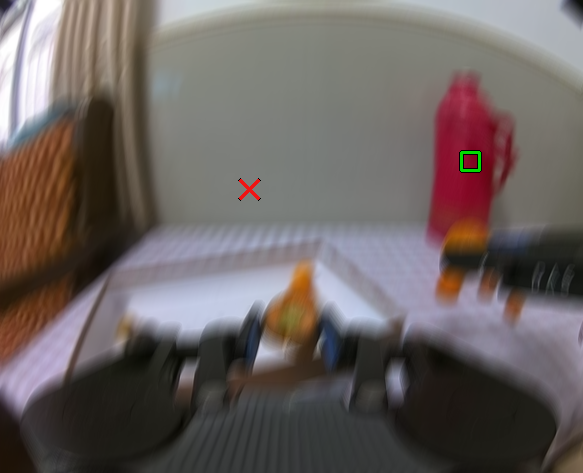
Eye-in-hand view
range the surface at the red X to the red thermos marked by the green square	50.5 centimeters
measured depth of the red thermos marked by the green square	43.4 centimeters
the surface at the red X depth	64.8 centimeters
